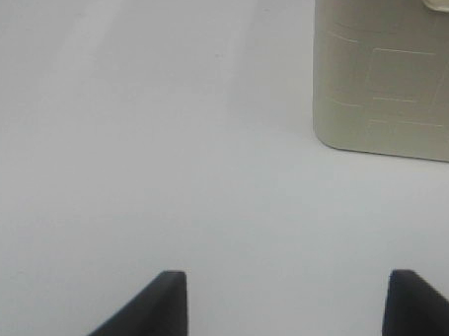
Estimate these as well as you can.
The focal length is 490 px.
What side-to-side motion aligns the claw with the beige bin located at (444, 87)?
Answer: Around 0.131 m right.
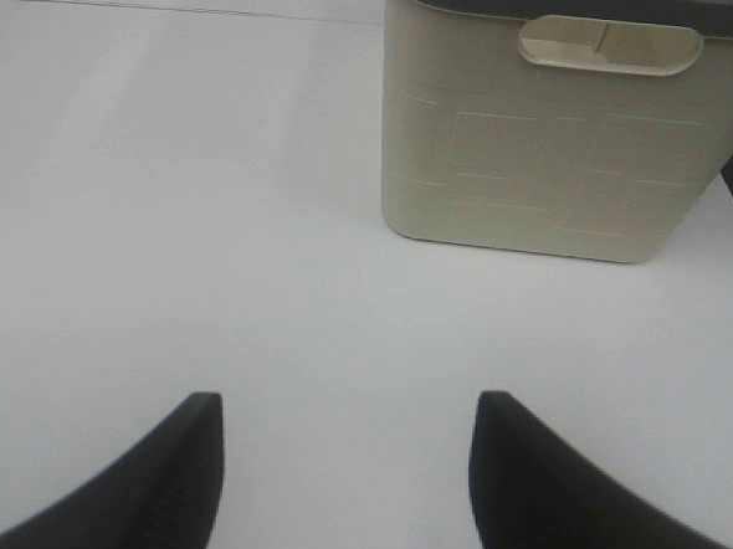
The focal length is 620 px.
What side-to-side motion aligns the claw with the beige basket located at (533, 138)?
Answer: Around 0.118 m right.
